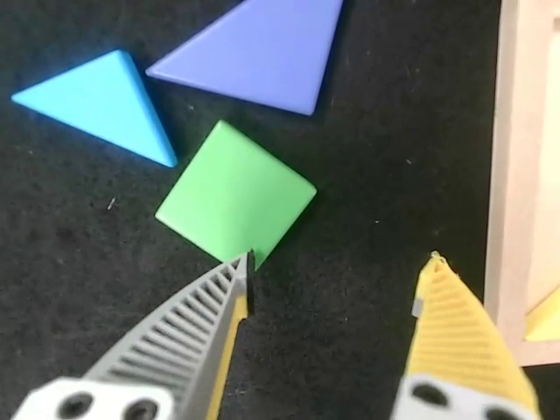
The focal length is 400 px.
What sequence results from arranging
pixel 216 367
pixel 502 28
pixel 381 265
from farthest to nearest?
pixel 381 265 → pixel 502 28 → pixel 216 367

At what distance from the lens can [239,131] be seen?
0.11 metres

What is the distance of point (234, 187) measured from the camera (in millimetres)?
116

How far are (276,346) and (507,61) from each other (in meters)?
0.12

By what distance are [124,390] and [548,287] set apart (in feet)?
0.44

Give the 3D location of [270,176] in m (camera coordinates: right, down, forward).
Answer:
(0.000, -0.008, 0.115)

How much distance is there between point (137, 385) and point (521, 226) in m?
0.12

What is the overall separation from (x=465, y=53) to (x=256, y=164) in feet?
0.22

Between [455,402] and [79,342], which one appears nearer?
[455,402]

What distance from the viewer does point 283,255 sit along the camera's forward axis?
131 millimetres

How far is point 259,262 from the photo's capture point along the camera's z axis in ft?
0.40

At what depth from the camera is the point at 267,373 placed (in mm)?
145

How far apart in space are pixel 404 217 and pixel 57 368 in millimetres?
134

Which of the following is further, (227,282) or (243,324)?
(243,324)

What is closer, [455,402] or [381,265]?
[455,402]

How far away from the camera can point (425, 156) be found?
4.78 inches

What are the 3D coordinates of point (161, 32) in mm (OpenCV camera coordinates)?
(-31, -48, 111)

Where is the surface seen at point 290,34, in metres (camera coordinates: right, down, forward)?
(0.005, -0.045, 0.104)

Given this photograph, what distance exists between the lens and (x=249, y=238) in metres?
0.12

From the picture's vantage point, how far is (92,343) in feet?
0.47

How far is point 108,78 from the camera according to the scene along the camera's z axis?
0.351 feet

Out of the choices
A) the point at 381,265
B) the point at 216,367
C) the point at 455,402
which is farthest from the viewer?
the point at 381,265
